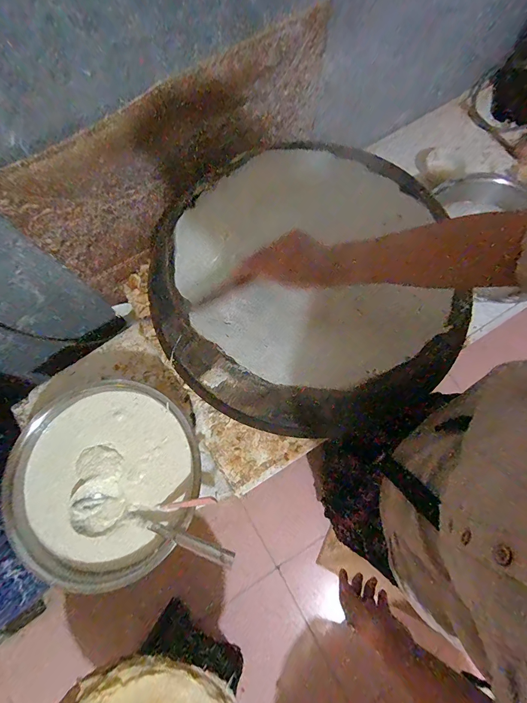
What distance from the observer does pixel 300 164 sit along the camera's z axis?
0.621 metres

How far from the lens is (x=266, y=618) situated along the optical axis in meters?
1.169

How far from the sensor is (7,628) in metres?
1.063

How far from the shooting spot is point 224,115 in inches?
24.88

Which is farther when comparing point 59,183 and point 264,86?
point 264,86

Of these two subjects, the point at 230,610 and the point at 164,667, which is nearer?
the point at 164,667

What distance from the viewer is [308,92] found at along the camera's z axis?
0.703 m

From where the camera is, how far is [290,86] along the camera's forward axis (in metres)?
0.662

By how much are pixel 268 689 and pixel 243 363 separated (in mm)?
1235

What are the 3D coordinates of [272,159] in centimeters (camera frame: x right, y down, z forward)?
(1.8, -36.6, 62.2)

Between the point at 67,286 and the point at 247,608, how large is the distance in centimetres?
123.7

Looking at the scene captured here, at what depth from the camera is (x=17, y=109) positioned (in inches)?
17.85

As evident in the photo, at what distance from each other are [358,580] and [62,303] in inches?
36.46

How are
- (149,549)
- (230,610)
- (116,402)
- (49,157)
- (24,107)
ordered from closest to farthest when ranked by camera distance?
(24,107) → (49,157) → (149,549) → (116,402) → (230,610)

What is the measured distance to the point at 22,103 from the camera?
1.477 feet

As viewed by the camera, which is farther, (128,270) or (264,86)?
(128,270)

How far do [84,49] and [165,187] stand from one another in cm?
26.1

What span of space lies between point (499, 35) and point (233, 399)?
1.062 m

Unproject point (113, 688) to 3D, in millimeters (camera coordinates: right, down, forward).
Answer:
(-341, 764, 743)

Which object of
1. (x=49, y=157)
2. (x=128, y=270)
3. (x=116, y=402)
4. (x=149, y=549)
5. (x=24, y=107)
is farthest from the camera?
(x=128, y=270)

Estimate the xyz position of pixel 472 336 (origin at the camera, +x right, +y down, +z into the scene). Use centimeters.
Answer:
(52.9, -3.7, 82.7)

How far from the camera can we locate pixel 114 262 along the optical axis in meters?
0.817

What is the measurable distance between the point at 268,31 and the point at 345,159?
0.238 m
